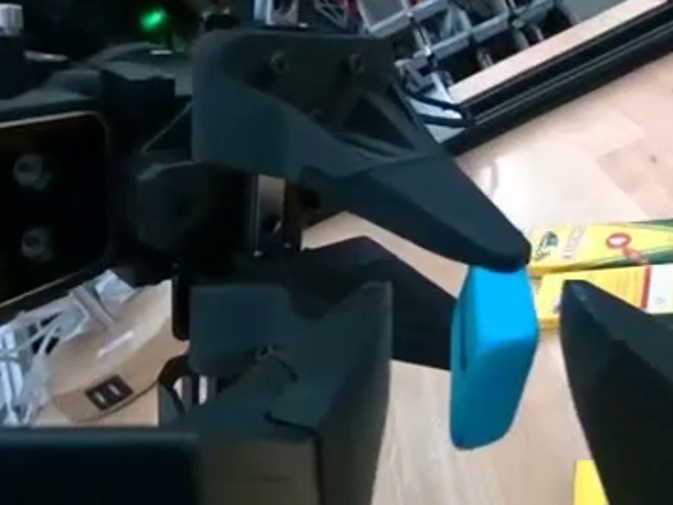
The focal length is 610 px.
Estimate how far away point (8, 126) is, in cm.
13.1
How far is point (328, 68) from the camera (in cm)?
15.1
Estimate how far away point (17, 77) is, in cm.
14.2
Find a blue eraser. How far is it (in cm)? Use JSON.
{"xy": [495, 325], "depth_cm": 10.4}
